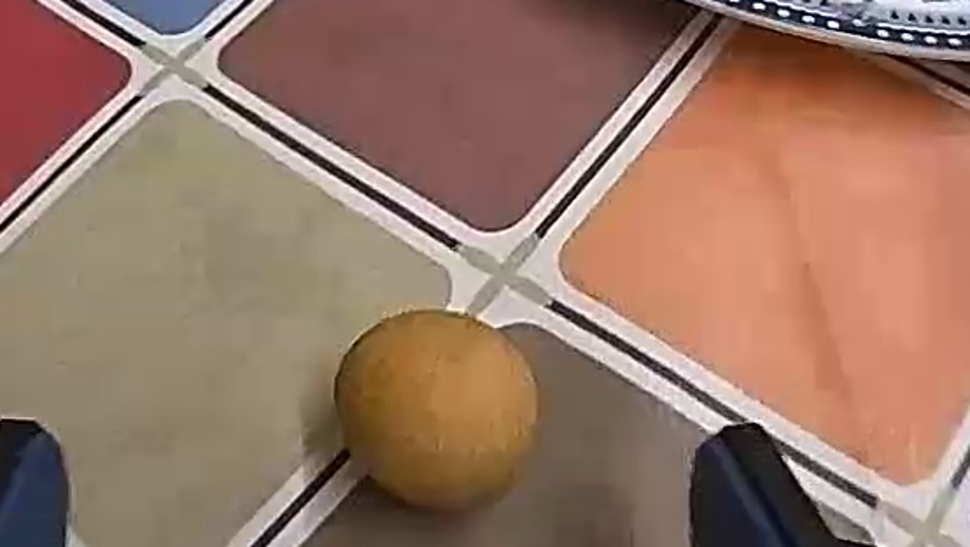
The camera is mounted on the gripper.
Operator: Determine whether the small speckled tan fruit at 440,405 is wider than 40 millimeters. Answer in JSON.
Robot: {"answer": false}
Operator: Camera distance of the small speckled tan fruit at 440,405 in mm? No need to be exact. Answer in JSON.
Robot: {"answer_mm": 132}
